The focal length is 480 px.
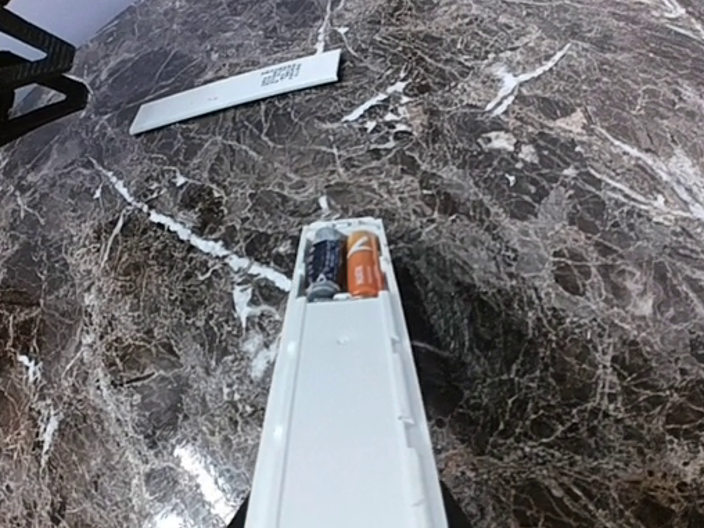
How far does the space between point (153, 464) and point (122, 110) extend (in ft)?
0.870

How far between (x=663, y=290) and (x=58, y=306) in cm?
28.9

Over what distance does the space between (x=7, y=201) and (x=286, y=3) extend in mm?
276

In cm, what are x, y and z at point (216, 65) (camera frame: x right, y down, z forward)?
(-9.4, -13.8, 30.3)

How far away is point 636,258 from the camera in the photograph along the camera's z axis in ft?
0.501

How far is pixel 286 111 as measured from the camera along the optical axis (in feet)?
0.821

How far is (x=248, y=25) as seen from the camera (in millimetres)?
322

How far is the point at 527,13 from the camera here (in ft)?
0.783

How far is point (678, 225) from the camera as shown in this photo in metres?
0.152

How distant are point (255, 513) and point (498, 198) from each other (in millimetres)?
149

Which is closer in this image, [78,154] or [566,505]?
[566,505]

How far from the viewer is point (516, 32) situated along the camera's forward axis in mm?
232

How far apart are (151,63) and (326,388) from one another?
1.142 feet

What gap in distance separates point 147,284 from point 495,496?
17.9 cm

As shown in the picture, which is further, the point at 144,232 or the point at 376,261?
the point at 144,232

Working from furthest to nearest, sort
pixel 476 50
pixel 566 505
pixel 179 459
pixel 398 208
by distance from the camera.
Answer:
pixel 476 50
pixel 398 208
pixel 179 459
pixel 566 505

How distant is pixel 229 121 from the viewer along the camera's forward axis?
263 mm

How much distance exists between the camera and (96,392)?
0.637 feet

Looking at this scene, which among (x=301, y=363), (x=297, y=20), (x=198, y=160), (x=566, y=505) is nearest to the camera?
(x=566, y=505)

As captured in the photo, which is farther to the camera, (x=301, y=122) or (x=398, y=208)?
(x=301, y=122)

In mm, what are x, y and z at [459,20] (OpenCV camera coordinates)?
(64, -144, 250)

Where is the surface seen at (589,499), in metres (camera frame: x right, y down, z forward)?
(0.047, 0.047, 0.078)

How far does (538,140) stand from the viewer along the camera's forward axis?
0.191 metres
